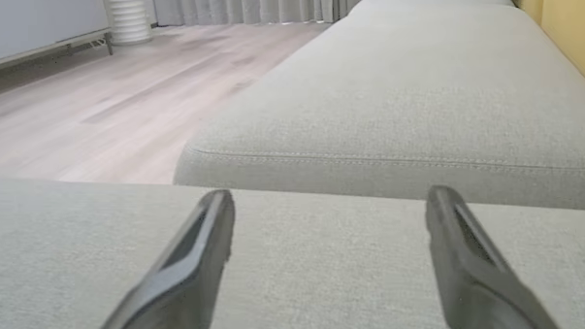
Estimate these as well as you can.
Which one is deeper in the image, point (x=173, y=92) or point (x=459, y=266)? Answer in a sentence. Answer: In terms of distance to the camera, between point (x=459, y=266) and point (x=173, y=92) the larger belongs to point (x=173, y=92).
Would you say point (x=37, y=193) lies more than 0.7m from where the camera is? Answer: no
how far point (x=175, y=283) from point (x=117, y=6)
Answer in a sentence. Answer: The estimated distance from point (x=117, y=6) to point (x=175, y=283) is 3.531m.
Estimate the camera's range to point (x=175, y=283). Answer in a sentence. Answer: The picture puts point (x=175, y=283) at a depth of 0.083m.
